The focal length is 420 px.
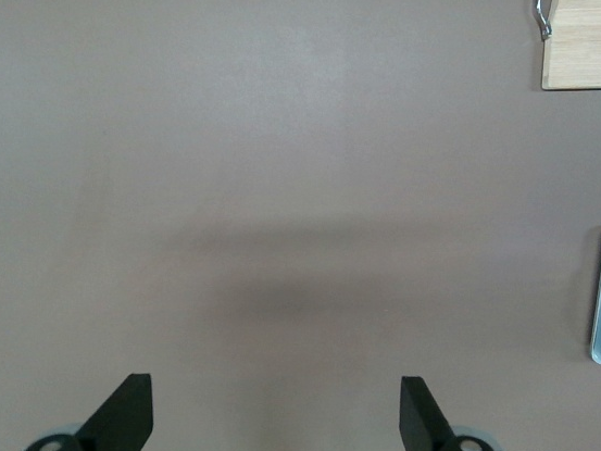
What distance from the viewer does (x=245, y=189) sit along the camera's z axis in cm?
56.7

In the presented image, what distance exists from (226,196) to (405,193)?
0.790ft

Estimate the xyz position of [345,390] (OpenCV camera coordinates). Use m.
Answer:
(0.066, 0.246, 0.626)

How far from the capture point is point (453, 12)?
517 mm

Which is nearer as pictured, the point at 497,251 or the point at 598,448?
the point at 497,251

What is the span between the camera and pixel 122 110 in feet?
1.80

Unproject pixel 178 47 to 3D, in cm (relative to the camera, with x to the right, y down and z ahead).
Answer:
(-15.4, -22.5, 53.2)

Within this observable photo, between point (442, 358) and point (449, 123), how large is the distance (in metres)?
0.33

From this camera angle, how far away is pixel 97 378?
63.0cm

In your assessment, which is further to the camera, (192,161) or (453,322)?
(453,322)

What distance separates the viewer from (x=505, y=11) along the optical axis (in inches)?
20.28

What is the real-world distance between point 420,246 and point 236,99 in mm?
314

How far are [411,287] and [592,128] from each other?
31.4 cm

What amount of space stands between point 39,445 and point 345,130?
494 millimetres

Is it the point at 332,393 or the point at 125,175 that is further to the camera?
the point at 332,393

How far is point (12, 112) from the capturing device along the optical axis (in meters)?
0.55

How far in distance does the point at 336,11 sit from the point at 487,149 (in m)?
0.26

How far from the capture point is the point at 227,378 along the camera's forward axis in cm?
62.5

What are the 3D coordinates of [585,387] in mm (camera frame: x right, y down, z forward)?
(423, 241, 616)

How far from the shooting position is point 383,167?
55.7cm

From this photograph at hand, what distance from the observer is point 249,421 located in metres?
0.64
